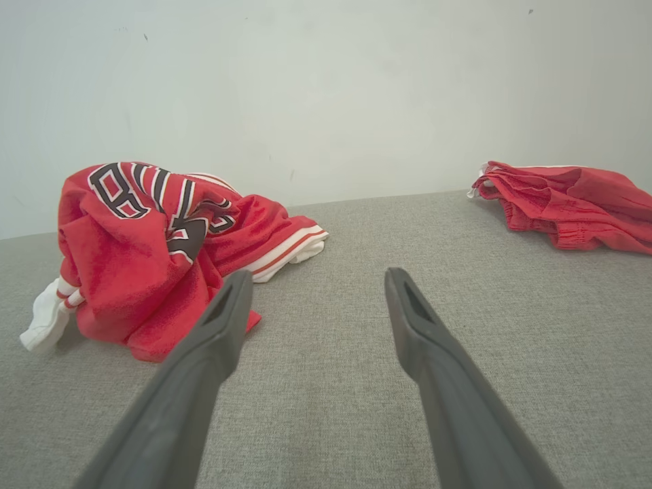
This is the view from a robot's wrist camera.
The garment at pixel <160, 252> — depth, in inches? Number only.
8.1
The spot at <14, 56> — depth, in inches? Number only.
22.1
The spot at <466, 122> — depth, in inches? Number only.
21.8
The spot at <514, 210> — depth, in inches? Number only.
12.2
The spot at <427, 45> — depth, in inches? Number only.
20.2
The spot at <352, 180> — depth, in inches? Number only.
24.0
